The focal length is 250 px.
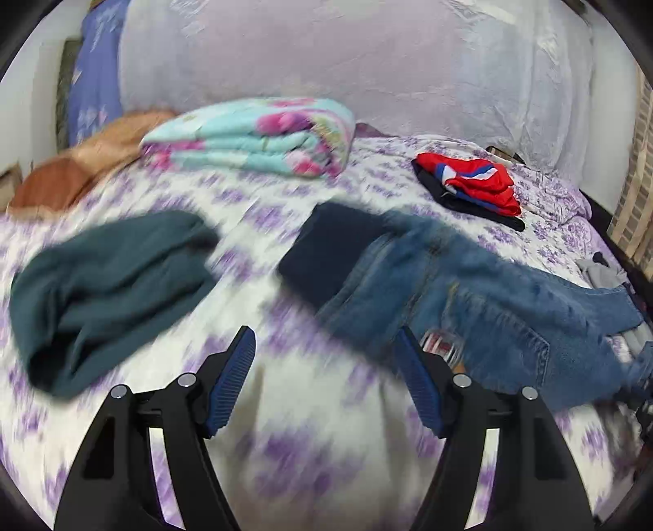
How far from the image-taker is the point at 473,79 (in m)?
0.522

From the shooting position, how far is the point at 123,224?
186 millimetres

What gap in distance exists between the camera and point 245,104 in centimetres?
54.0

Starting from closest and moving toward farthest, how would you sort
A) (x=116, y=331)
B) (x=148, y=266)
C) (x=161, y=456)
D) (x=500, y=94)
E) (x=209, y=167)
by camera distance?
(x=161, y=456) → (x=116, y=331) → (x=148, y=266) → (x=209, y=167) → (x=500, y=94)

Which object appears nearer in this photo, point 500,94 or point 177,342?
point 177,342

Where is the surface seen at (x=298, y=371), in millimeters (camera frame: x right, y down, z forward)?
(-15, 64, 148)

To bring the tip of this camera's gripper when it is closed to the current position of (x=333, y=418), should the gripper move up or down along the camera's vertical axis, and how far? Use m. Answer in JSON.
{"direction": "down", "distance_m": 0.051}

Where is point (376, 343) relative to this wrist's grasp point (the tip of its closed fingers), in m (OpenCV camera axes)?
(0.032, 0.010, 0.014)

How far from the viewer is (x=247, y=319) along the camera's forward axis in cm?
17.3

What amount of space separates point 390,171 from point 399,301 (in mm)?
494

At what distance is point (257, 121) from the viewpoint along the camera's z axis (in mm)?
384

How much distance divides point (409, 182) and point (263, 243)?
1.309ft

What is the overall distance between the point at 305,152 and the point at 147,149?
0.374m

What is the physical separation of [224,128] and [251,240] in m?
0.295

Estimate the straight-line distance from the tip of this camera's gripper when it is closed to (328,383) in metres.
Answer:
0.038

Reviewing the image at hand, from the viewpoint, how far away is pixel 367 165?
554 millimetres

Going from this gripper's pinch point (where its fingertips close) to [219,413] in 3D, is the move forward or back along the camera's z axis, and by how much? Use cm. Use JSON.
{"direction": "back", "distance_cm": 6.4}

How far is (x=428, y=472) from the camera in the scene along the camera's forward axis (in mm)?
105

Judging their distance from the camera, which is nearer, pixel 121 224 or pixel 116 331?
pixel 116 331

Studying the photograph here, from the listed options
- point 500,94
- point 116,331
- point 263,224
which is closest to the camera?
point 116,331

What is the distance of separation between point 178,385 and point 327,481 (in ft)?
0.300

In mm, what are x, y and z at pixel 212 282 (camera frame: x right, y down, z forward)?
(-93, 12, 195)

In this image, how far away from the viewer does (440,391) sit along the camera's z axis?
0.068 metres

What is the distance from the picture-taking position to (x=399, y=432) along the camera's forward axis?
0.124 meters

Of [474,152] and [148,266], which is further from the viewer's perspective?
[474,152]

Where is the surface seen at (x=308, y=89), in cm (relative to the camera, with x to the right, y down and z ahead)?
(-4.9, -56.6, 65.1)

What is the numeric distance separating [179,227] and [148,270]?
56 mm
